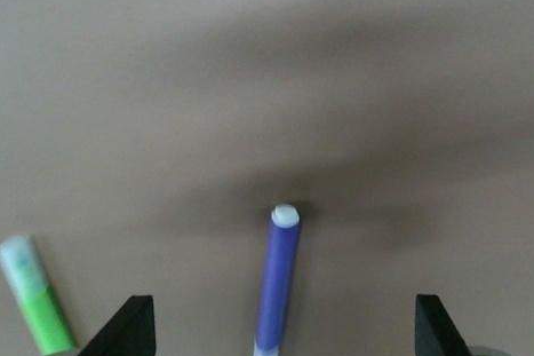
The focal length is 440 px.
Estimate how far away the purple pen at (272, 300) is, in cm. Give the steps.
Real size ≈ 1.6 cm
Edges: (260, 299), (287, 302)
Size in pixels = sqrt((287 - 260)^2 + (302 - 299)^2) = 27 px
Depth = focal length * real size / size in pixels = 440 * 1.6 / 27 = 26.1 cm
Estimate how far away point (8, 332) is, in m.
0.28
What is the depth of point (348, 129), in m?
0.22
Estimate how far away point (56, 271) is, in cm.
26.5
